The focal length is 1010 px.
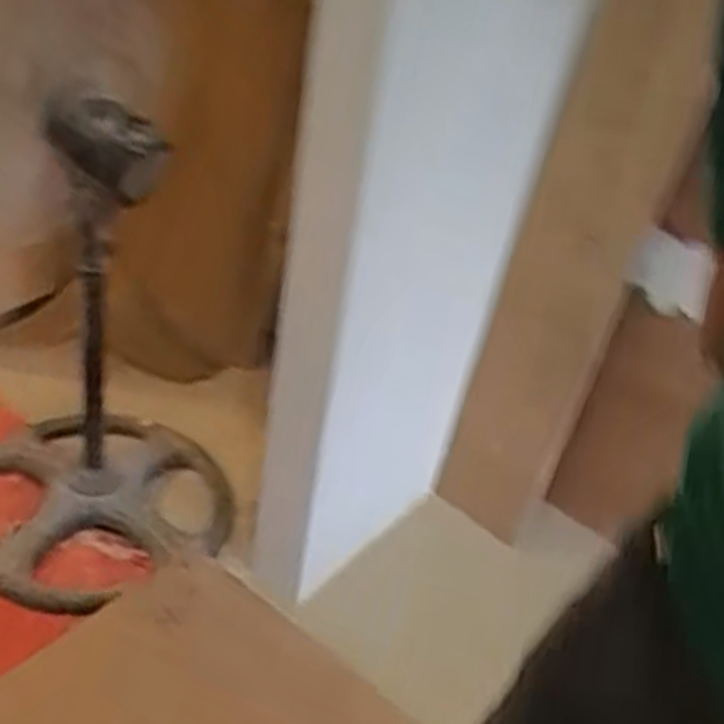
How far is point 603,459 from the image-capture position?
1684 millimetres

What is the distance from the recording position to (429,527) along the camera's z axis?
1869mm

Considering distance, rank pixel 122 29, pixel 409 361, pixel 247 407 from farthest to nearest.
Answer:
pixel 247 407 > pixel 409 361 > pixel 122 29

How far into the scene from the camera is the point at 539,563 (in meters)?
1.815

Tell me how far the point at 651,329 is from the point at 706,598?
0.973m

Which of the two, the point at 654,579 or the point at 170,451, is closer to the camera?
the point at 654,579

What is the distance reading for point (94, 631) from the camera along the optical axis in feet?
4.959

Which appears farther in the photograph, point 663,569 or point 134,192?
point 134,192

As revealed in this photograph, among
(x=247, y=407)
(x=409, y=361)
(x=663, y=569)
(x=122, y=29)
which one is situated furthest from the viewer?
(x=247, y=407)

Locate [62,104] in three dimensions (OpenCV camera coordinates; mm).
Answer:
(-384, -330, 1283)

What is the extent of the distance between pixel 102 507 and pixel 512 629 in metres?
0.761

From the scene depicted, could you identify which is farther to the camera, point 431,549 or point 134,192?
point 431,549

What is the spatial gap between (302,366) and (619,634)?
1.338m

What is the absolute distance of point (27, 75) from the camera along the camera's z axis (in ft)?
4.397

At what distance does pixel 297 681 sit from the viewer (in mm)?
1423

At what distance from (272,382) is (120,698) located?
0.704m

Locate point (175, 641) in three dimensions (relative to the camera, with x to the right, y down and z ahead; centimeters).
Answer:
(-27.0, 40.6, 147.1)

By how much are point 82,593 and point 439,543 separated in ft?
2.123

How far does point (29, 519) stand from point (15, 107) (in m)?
0.722

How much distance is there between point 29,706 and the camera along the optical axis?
140.0 centimetres

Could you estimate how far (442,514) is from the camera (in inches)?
73.14

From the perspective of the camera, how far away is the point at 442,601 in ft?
6.126

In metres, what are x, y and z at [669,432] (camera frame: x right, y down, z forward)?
(0.478, 0.110, 1.574)
